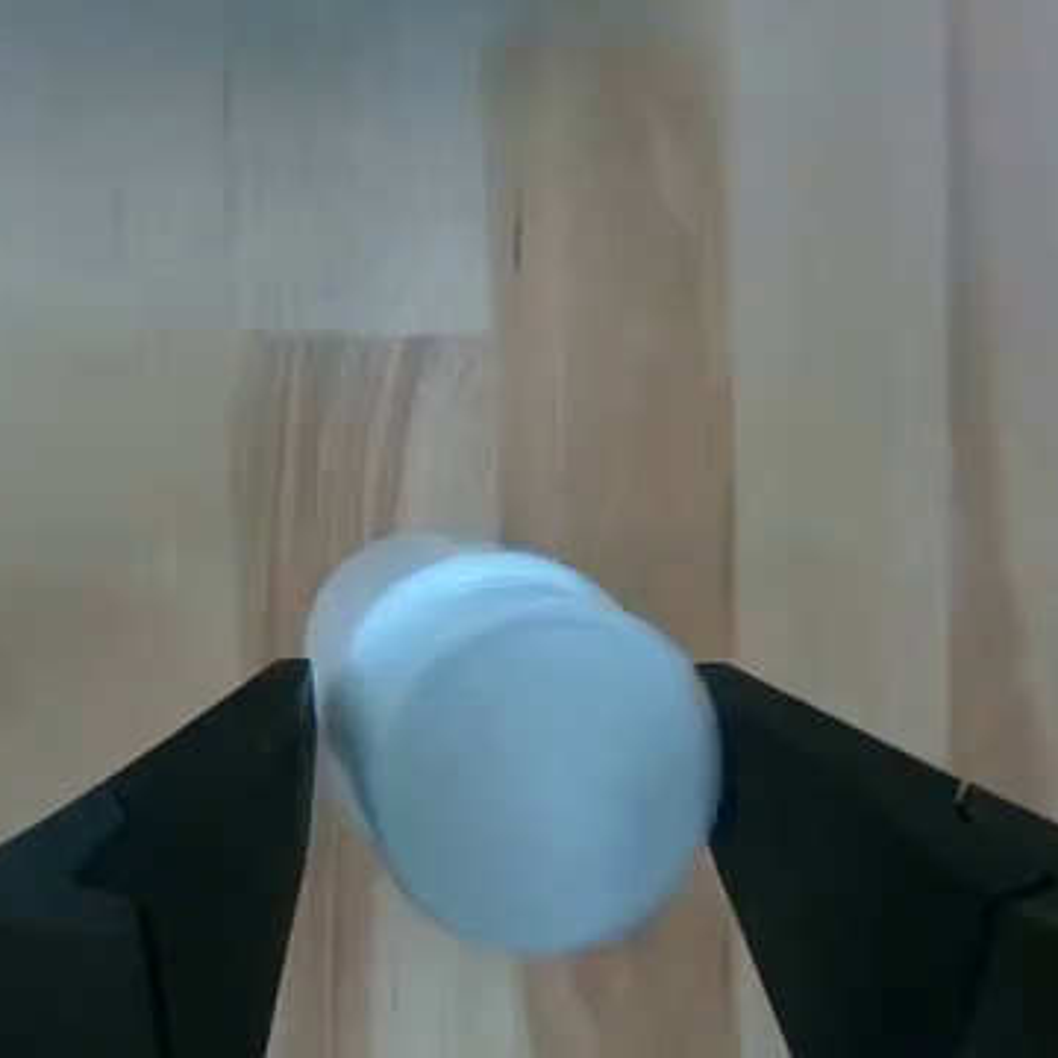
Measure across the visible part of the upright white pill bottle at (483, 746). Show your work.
Actual span ≈ 3.4 cm
Edges: (358, 809), (679, 649)
Span in pixels = √((679 - 358)² + (809 - 649)²) = 359 px
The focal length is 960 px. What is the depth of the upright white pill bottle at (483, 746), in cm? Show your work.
Distance = focal length × actual span / span in pixels = 960 × 3.4 / 359 = 9.1 cm
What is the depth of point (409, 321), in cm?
15.9
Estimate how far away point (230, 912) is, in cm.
7.3
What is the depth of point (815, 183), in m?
0.171
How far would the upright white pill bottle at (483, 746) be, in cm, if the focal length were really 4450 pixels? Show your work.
Distance = focal length × actual span / span in pixels = 4450 × 3.4 / 359 = 42.1 cm
